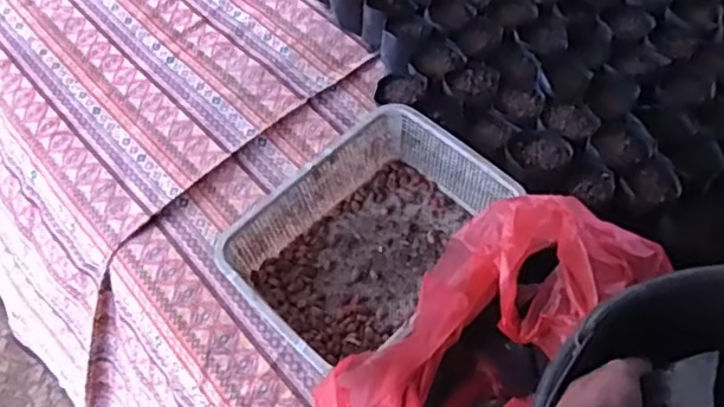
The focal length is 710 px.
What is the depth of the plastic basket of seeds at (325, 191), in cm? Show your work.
Endpoints: (261, 316), (456, 137)
Physical size ≈ 29.4 cm
Size in the image = √((456 - 261)² + (316 - 137)²) = 265 px
Distance from the camera = focal length × physical size / size in the image = 710 × 29.4 / 265 = 78.8 cm
